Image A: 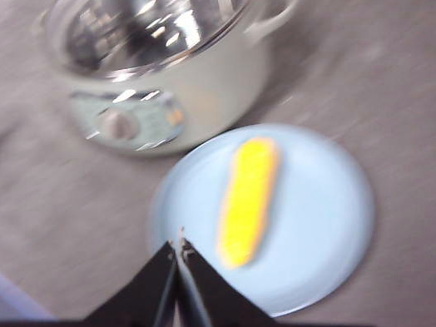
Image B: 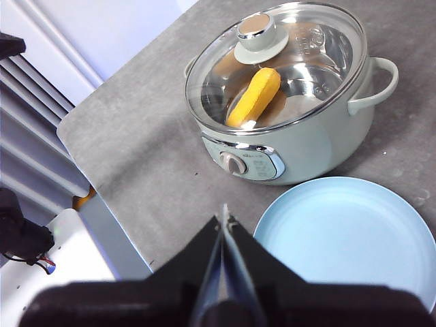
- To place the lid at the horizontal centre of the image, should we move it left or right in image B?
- left
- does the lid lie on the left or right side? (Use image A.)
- left
